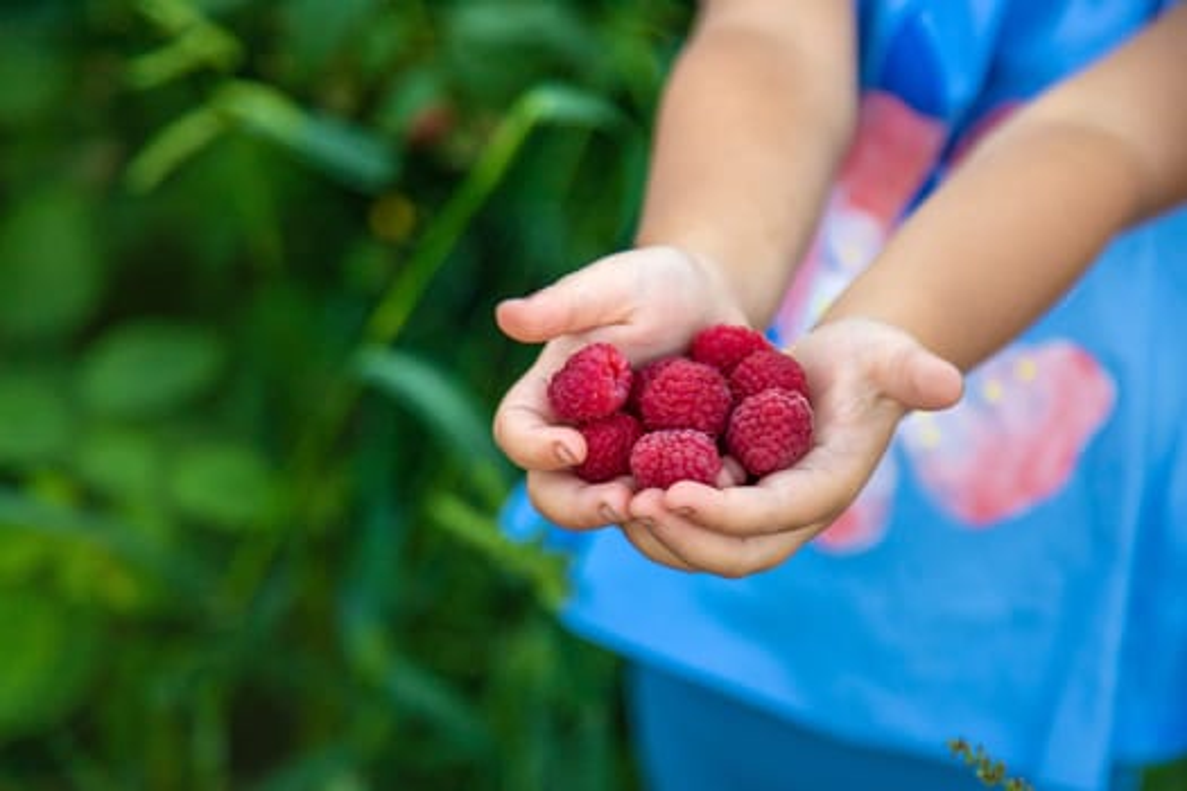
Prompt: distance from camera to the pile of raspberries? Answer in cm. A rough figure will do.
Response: 71 cm

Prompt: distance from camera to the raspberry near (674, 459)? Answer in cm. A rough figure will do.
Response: 68 cm

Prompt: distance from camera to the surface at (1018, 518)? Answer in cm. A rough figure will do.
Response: 79 cm

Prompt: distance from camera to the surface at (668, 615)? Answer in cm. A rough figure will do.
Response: 80 cm

